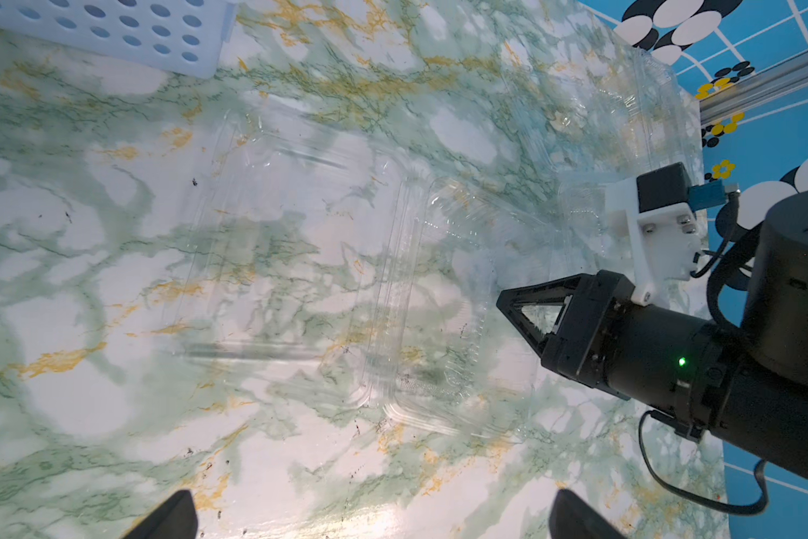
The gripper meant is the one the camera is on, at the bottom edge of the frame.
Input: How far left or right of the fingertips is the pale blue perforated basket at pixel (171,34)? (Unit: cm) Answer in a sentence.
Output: I'd say 11.0 centimetres left.
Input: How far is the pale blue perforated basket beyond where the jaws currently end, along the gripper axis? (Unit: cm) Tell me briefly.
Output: Approx. 18.2 centimetres.
